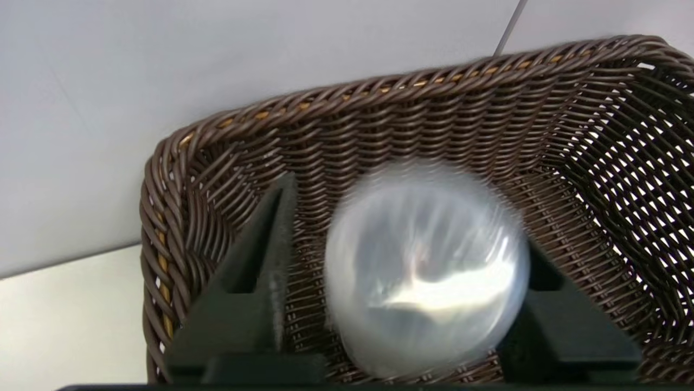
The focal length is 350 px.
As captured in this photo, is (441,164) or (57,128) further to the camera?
(441,164)

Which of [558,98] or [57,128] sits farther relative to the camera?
[558,98]

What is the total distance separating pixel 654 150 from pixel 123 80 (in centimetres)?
29.1

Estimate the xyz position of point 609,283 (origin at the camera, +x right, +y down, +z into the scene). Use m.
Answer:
(0.176, 0.057, 0.232)

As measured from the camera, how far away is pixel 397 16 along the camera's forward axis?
156mm

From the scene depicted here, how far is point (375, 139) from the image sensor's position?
19.8 centimetres

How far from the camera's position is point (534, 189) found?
0.27m

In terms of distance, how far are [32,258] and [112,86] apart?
160 mm

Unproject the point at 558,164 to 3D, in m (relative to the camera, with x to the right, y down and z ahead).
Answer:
(0.166, -0.026, 0.270)

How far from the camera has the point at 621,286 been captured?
0.23 meters

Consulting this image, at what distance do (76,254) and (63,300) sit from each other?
30 millimetres

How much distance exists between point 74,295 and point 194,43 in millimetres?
194

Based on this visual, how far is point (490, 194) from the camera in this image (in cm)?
26.3

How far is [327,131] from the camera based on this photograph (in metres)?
0.18

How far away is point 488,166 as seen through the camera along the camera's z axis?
0.25m

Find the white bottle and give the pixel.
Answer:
(429, 266)

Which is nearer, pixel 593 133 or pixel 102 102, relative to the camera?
pixel 102 102

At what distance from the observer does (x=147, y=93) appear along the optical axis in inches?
5.87
